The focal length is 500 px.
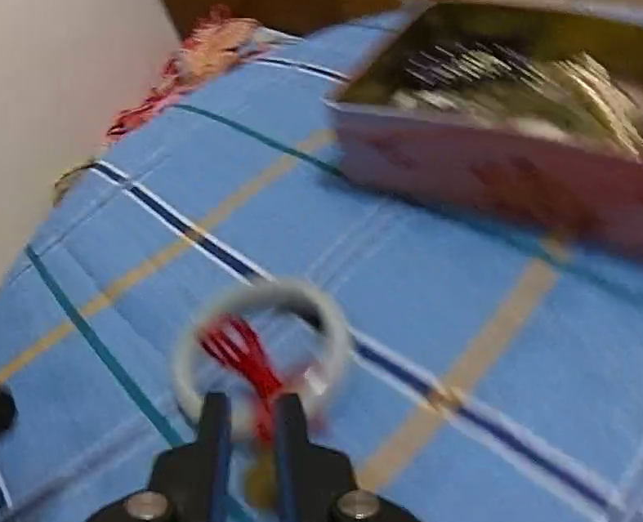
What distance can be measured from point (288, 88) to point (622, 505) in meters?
0.314

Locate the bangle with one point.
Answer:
(261, 353)

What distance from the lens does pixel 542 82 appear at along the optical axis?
0.265 metres

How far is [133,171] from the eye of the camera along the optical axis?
311 mm

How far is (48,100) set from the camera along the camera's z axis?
3.495 feet

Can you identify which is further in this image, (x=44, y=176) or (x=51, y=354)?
(x=44, y=176)

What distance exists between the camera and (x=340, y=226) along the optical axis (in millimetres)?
241

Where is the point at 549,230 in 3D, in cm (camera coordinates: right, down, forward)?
(10.2, -1.4, 20.8)

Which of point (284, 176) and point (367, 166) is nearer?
point (367, 166)

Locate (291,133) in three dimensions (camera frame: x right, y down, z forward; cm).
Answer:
(-1.7, -7.9, 30.3)

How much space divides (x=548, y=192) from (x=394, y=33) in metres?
0.142

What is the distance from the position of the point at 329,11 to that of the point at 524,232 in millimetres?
1098

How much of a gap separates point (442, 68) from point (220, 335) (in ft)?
0.723

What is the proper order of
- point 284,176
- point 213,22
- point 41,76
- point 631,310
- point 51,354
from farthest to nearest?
point 213,22
point 41,76
point 284,176
point 51,354
point 631,310

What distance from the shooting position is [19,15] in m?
0.931

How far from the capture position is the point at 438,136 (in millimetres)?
210

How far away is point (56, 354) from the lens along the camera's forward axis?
21.6cm

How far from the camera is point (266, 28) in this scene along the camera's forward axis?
1.237m
